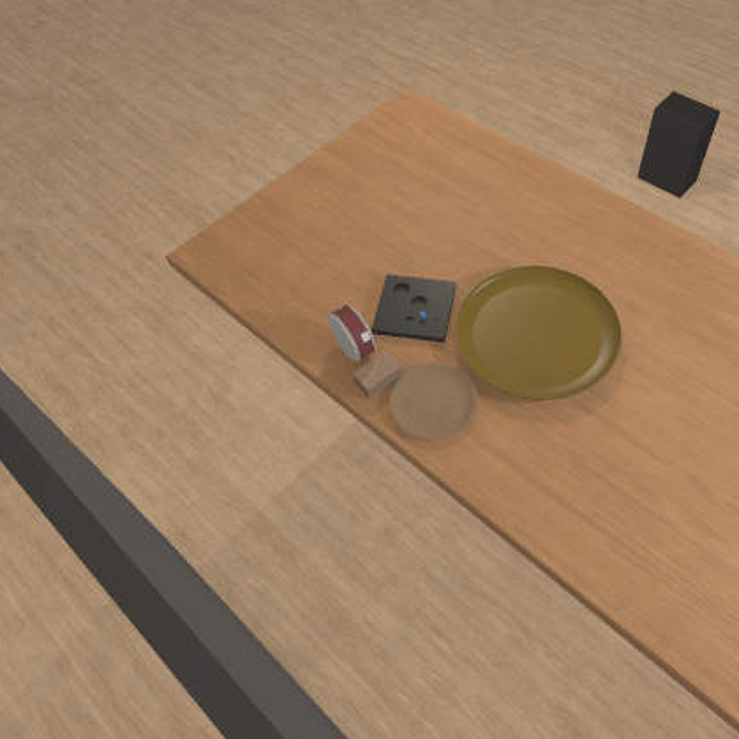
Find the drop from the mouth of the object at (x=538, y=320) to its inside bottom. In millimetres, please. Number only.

17

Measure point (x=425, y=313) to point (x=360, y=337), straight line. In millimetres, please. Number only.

139

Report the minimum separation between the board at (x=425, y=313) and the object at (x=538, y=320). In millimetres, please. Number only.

15

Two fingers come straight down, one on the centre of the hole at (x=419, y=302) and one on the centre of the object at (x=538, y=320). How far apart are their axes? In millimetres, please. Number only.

195

